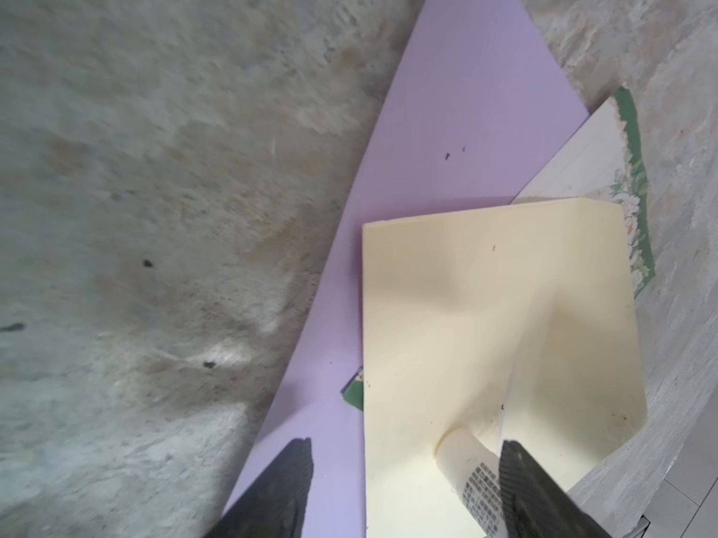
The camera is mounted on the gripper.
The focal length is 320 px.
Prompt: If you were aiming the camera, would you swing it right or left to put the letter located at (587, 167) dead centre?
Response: right

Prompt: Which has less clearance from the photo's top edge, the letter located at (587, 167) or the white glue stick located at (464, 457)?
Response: the letter

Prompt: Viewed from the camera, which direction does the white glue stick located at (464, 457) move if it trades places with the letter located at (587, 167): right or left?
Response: right

